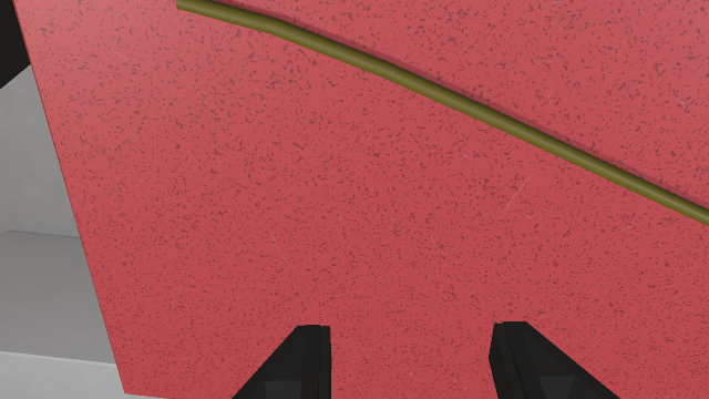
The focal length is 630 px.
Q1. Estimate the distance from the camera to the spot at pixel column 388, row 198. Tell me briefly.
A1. Around 27.2 centimetres.

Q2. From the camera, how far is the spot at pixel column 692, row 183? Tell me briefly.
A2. Depth: 25.2 centimetres.

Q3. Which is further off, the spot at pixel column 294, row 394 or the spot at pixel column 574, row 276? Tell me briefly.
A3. The spot at pixel column 574, row 276 is further.

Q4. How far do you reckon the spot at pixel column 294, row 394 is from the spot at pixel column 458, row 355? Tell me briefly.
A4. Around 24.9 centimetres, point to point.

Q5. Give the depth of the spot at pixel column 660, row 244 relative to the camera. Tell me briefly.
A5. It's 27.2 centimetres away.

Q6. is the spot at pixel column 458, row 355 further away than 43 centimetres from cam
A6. no

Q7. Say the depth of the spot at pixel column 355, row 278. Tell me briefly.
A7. I'd estimate 30.2 centimetres.

